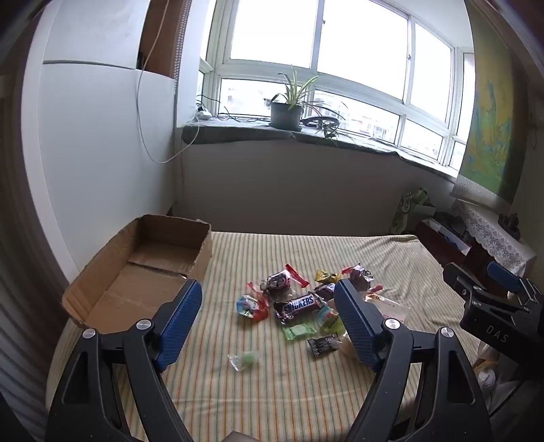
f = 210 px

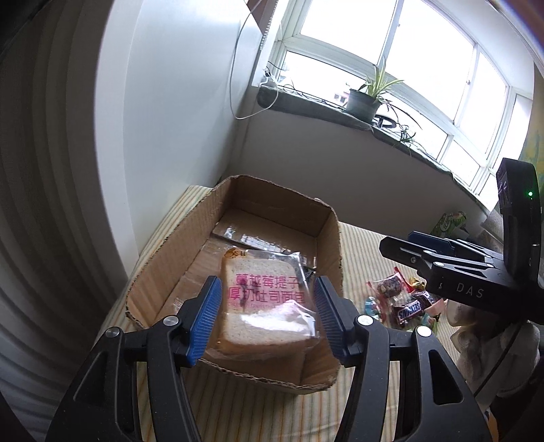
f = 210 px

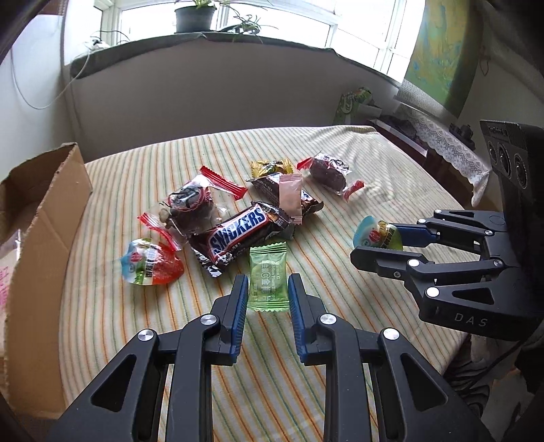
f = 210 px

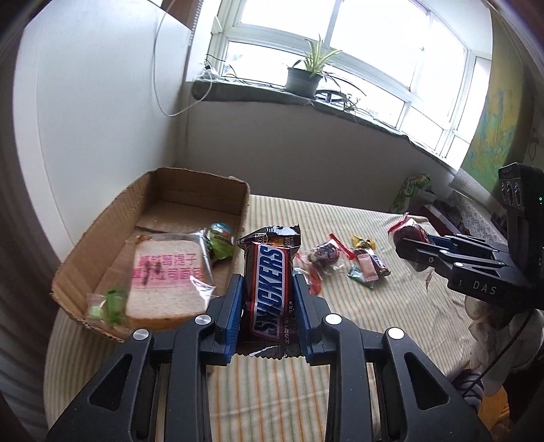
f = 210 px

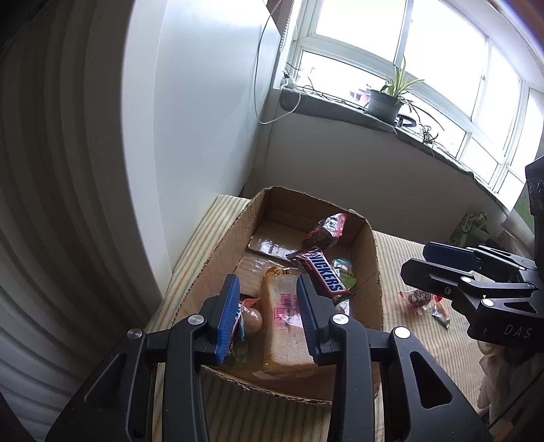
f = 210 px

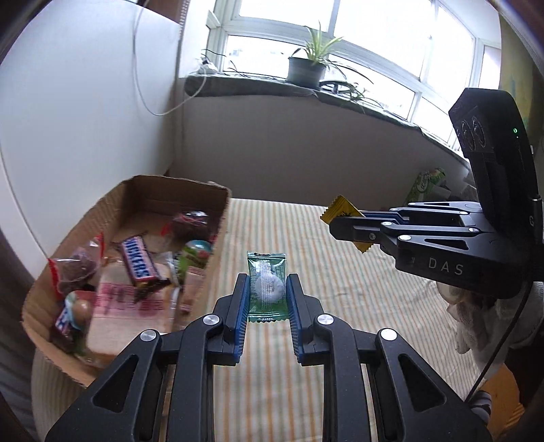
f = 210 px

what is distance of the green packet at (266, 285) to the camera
11.4cm
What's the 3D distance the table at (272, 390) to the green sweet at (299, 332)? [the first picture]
9.7cm
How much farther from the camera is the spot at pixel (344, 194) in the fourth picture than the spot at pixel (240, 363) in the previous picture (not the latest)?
78.2cm
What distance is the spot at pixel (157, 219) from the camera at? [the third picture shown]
16.0cm
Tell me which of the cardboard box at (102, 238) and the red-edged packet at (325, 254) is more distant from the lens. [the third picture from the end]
the red-edged packet
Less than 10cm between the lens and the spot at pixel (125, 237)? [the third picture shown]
no
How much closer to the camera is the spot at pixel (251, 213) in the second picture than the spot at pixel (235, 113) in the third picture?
32.6cm
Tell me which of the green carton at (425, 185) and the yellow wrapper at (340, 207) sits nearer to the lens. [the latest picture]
the yellow wrapper
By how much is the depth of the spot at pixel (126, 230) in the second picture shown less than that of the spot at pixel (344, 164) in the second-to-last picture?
53.9cm
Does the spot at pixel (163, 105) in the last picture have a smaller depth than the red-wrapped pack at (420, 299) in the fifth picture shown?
no
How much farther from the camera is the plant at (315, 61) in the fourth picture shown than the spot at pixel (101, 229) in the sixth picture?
40.5cm
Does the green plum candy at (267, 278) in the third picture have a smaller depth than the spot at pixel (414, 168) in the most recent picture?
yes
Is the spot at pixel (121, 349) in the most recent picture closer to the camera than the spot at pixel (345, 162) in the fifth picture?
yes
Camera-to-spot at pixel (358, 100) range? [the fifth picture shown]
116.6cm
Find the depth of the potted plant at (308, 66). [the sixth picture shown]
57.6cm
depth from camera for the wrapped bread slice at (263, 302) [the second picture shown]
18.4cm
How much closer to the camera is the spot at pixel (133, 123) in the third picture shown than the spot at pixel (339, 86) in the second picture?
64.3cm
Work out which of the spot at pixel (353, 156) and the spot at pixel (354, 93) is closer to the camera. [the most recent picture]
the spot at pixel (354, 93)
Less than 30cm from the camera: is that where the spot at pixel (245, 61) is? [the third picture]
no
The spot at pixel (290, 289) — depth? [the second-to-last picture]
20.1cm
